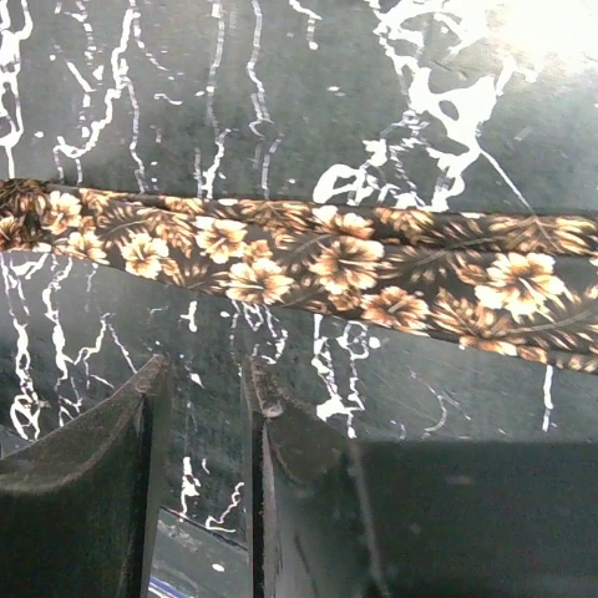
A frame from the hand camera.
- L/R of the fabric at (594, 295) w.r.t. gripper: Right
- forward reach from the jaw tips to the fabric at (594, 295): 1.2 inches
